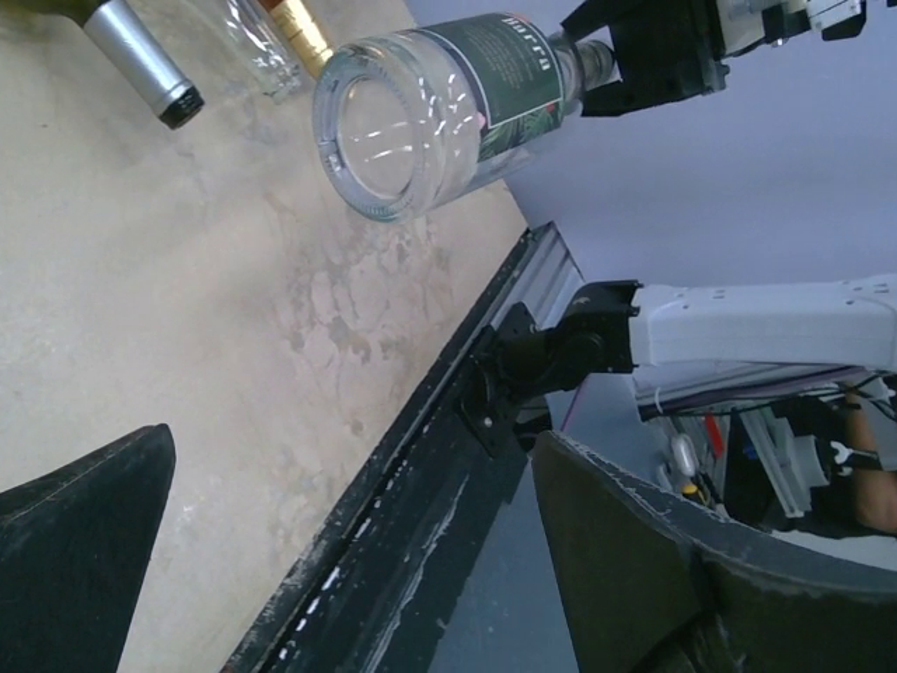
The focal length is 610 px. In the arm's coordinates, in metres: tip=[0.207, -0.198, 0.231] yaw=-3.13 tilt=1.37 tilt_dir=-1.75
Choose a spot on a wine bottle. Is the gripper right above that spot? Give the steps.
Wine bottle: at (119, 38)
Going straight down, the gripper lands at: (42, 531)
Gap right in the picture: about -0.042 m, after correcting for the viewing angle (in raw pixels, the point is right of the landing spot)
Gap up in the picture: about 0.252 m
Picture right, in the arm's axes = (cos(yaw), sin(yaw)) = (cos(-3.13), sin(-3.13)) = (-1.000, -0.012)
Picture up, in the arm's axes = (-sin(yaw), cos(yaw)) = (0.012, -1.000)
Move = gap right * picture right + gap up * picture up = -0.042 * (-1.000, -0.012) + 0.252 * (0.012, -1.000) = (0.045, -0.251) m
Target = tip + move = (0.207, -0.198) + (0.045, -0.251) = (0.252, -0.449) m
Distance to move = sqrt(0.045^2 + (-0.251)^2) = 0.255 m
Lined up (within 0.02 m)? 0.255 >= 0.02, so no
